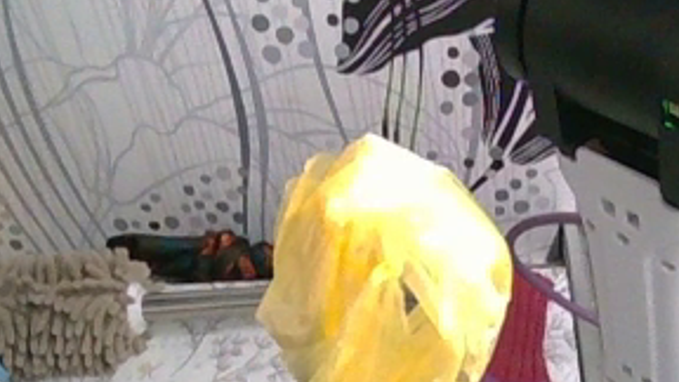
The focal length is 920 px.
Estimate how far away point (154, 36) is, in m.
0.719
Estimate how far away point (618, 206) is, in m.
0.320
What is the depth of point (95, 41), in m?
0.726
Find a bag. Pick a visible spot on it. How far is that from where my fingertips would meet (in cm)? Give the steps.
Where the fingertips would meet: at (371, 345), depth ≈ 15.0 cm
Bag: at (383, 272), depth ≈ 10.1 cm
Forward = object depth - fingertip depth = 10.1 - 15.0 = -4.9 cm
Right of the fingertips ≈ 0.2 cm
Down from the fingertips ≈ -1.3 cm
Distance = √(forward² + right² + down²) = √((-4.9)² + 0.2² + (-1.3)²) = 5.1 cm
